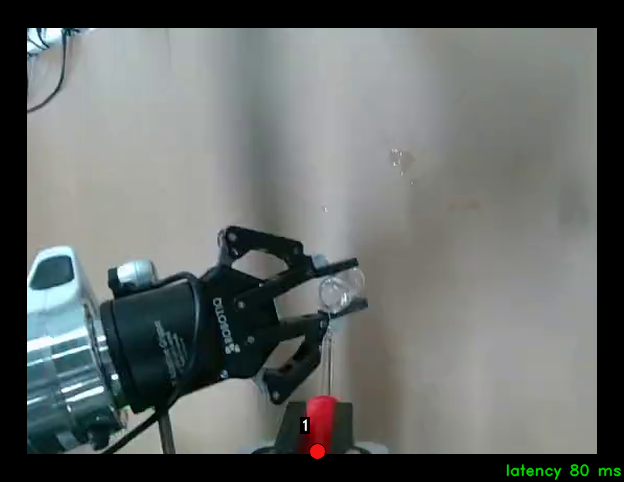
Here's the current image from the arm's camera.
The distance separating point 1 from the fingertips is 0.9 inches.
